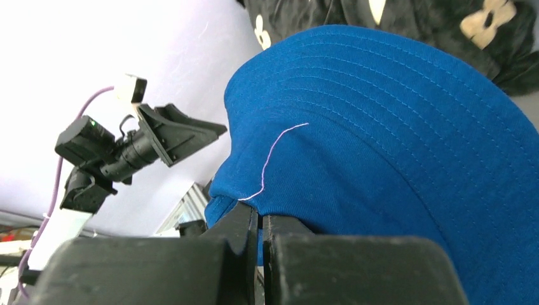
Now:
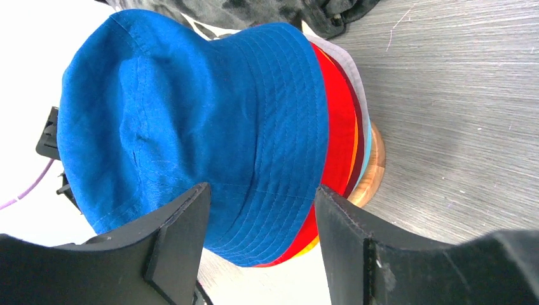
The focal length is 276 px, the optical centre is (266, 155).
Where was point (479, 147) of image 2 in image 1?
out of view
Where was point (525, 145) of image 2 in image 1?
out of view
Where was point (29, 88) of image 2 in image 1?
[157, 51]
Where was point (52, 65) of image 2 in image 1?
[181, 38]
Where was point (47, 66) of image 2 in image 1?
[177, 38]
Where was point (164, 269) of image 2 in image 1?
on the gripper
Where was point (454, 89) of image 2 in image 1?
hidden
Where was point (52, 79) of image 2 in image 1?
[176, 49]
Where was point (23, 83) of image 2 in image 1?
[155, 45]
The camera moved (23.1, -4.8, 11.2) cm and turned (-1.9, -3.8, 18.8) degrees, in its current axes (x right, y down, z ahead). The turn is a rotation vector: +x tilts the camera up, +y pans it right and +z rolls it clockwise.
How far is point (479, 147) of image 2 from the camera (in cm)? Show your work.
Match in image 1: out of view, so can't triangulate
Depth by eye ≈ 26.5 cm
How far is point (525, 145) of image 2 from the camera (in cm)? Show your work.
Match in image 1: out of view, so can't triangulate
Depth by eye ≈ 24.0 cm
